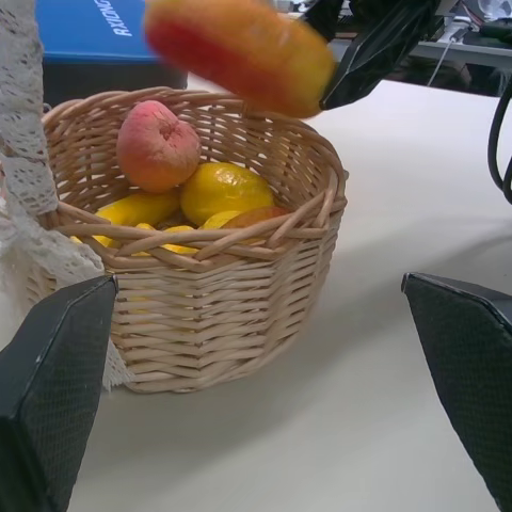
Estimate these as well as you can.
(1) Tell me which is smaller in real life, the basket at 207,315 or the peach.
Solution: peach
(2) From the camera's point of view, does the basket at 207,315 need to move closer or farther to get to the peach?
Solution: farther
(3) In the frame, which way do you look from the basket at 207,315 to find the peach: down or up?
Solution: up
